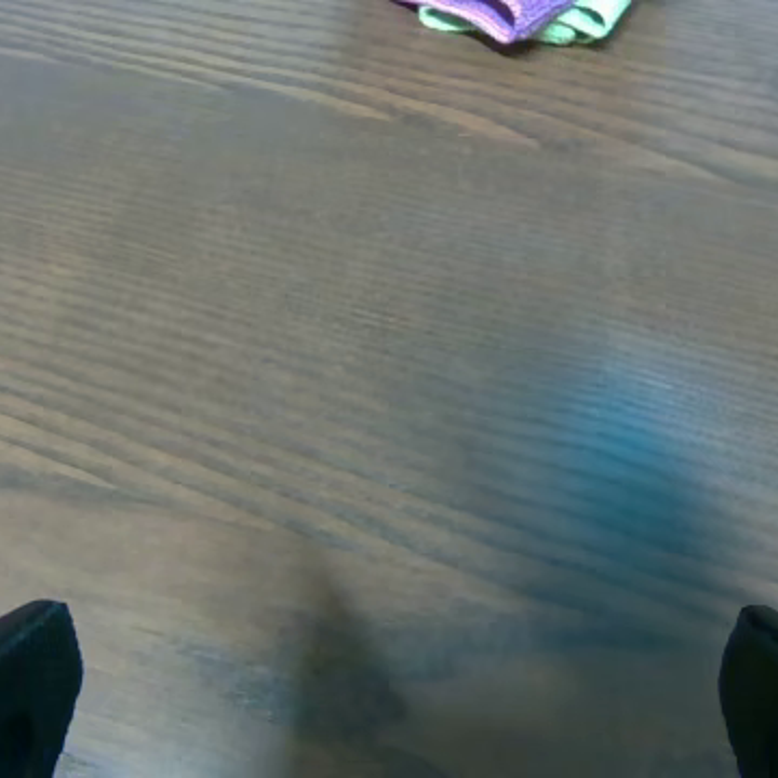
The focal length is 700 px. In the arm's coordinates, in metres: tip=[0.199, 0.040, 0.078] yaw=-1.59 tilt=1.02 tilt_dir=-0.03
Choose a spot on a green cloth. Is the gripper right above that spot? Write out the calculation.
Green cloth: pixel (569, 33)
Spot straight below the gripper: (385, 725)
Gap right in the picture: about 0.078 m
Gap up in the picture: about 0.274 m
Picture right, in the arm's axes = (cos(yaw), sin(yaw)) = (cos(-1.59), sin(-1.59)) = (-0.019, -1.000)
Picture up, in the arm's axes = (-sin(yaw), cos(yaw)) = (1.000, -0.019)
Move = gap right * picture right + gap up * picture up = 0.078 * (-0.019, -1.000) + 0.274 * (1.000, -0.019) = (0.273, -0.083) m
New position = tip + move = (0.199, 0.040) + (0.273, -0.083) = (0.472, -0.043) m
Length of the move = sqrt(0.273^2 + (-0.083)^2) = 0.285 m
Lined up (within 0.02 m)? 0.285 >= 0.02, so no
